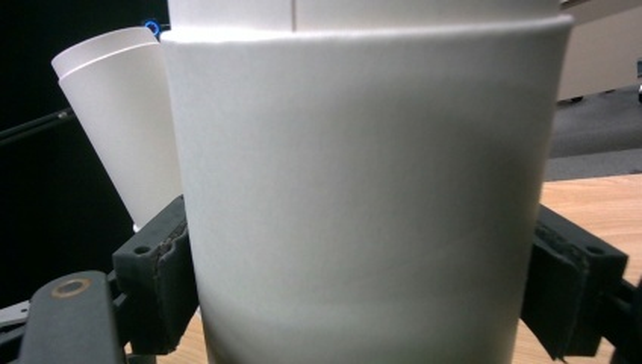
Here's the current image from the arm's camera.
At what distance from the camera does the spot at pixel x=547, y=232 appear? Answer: Estimated at 7.3 cm.
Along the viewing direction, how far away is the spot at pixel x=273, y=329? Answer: It's roughly 6.0 cm from the lens.
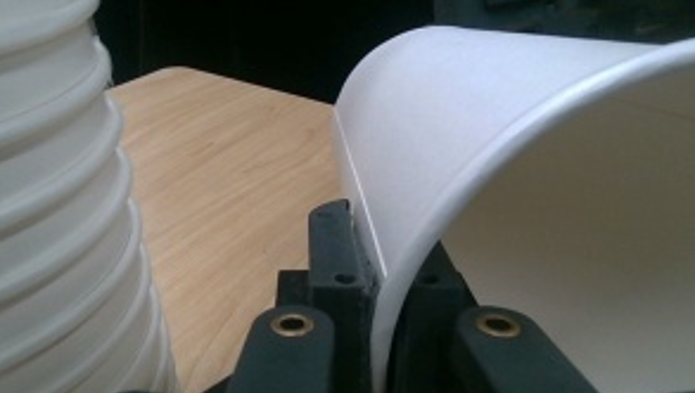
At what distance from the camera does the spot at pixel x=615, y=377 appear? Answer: Estimated at 14.9 cm.
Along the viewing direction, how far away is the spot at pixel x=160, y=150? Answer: It's roughly 44.6 cm from the lens.
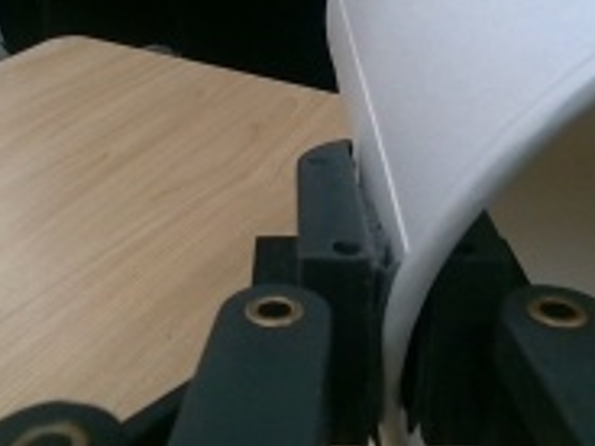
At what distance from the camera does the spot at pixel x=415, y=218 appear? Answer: Estimated at 7.9 cm.
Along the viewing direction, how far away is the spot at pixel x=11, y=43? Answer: It's roughly 146.2 cm from the lens.
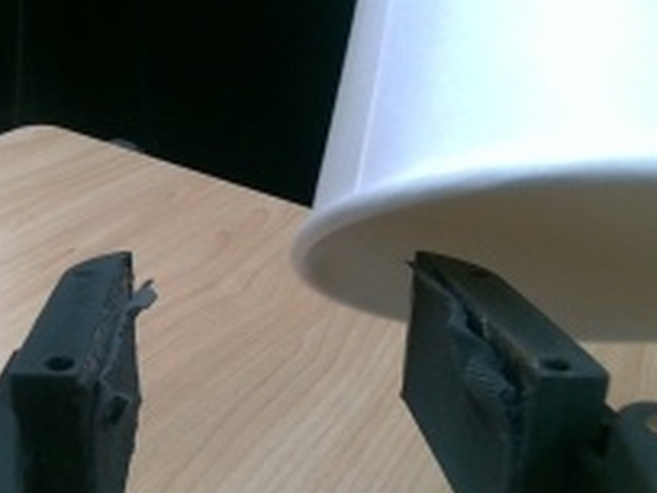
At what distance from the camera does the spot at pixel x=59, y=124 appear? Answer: Estimated at 141.8 cm.
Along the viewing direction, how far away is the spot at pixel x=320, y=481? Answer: It's roughly 27.1 cm from the lens.
